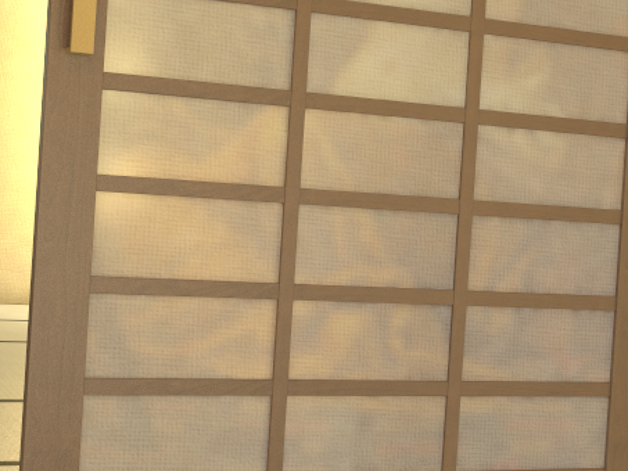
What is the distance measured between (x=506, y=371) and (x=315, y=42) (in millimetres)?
773

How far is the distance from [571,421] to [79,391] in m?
1.04

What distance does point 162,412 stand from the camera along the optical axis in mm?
2220

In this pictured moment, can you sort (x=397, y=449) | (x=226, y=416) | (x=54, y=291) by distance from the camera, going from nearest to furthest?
1. (x=54, y=291)
2. (x=226, y=416)
3. (x=397, y=449)

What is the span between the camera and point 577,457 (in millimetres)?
2585

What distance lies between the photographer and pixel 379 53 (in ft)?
7.75

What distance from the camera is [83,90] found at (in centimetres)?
213

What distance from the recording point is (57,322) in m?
2.13

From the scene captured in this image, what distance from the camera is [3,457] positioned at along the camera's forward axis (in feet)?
11.1

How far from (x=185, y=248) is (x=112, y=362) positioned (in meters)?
0.24

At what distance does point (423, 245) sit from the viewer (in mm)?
2419

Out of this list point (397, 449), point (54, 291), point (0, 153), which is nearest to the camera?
point (54, 291)

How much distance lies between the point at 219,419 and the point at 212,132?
0.53 m

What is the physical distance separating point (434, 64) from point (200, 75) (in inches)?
19.0

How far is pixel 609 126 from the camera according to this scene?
8.44 ft

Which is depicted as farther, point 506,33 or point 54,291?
point 506,33

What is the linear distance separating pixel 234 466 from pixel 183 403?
0.16m

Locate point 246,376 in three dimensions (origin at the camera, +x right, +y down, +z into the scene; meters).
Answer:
(-0.13, 0.26, 2.28)

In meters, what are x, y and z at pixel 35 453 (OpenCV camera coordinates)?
(-0.48, 0.38, 2.12)

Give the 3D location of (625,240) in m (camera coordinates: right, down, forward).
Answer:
(0.65, 0.01, 2.60)

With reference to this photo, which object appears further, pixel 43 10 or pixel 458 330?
pixel 43 10

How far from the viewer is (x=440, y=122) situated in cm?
242

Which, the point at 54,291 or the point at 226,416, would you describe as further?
the point at 226,416
